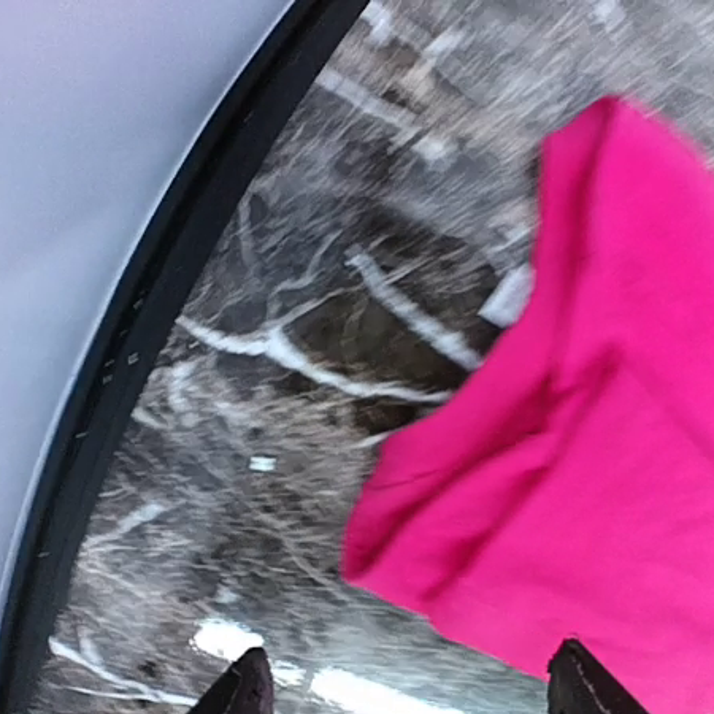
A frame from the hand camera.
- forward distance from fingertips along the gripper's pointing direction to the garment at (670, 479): 0.108 metres.
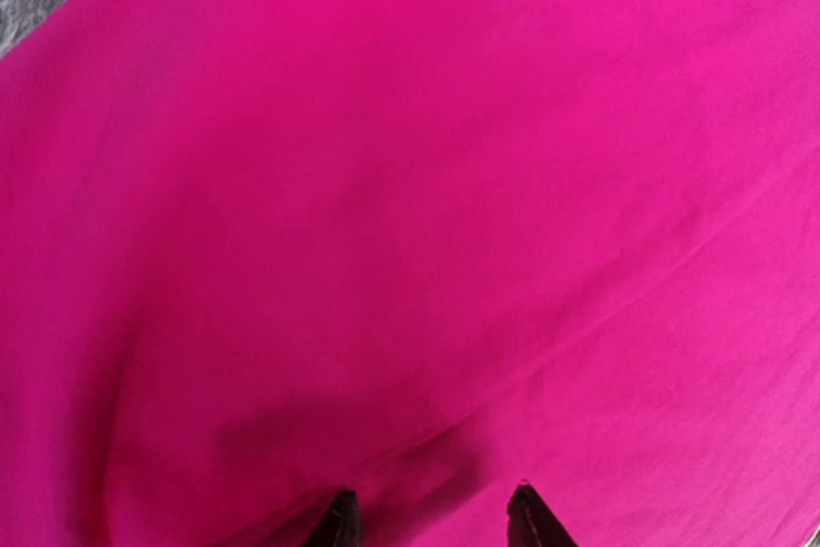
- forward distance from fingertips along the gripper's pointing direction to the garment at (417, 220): 0.019 metres.
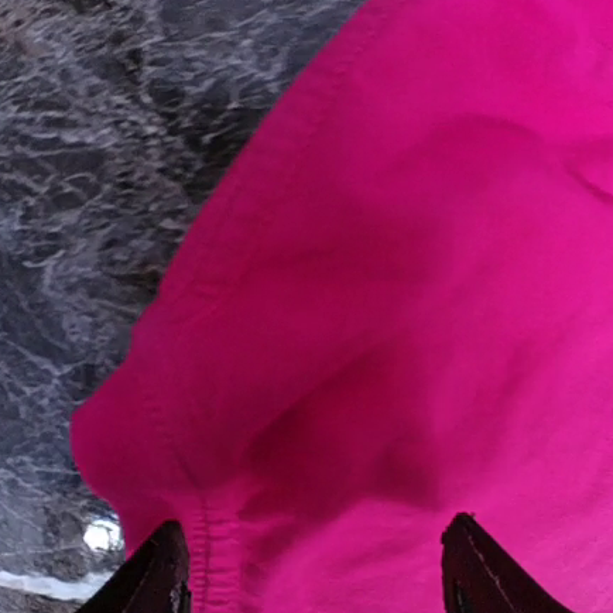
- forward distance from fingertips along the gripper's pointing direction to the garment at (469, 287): 0.027 metres.
